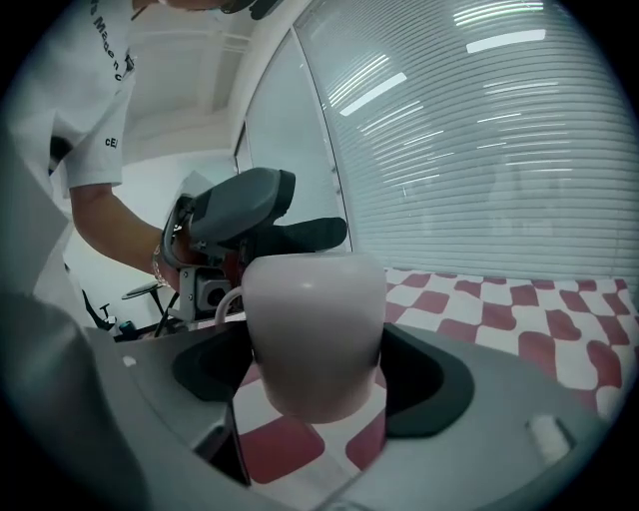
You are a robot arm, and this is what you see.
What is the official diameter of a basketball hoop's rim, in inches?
18 inches
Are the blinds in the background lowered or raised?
Lowered
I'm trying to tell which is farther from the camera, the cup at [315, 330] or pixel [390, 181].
pixel [390, 181]
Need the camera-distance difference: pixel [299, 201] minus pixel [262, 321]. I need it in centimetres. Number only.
84.8
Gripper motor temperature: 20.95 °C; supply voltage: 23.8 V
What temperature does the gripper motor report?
The gripper motor reports a temperature of 20.95 °C.
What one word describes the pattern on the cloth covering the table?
Checkered
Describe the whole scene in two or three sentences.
A pale cup is held between the dark-padded jaws of a grey gripper above a red and white checked cloth. A person in a white T-shirt stands at the left, with a hand at another grey gripper-like device. Behind the table is a large window or glass partition covered by blinds, with ceiling lights reflected in it.
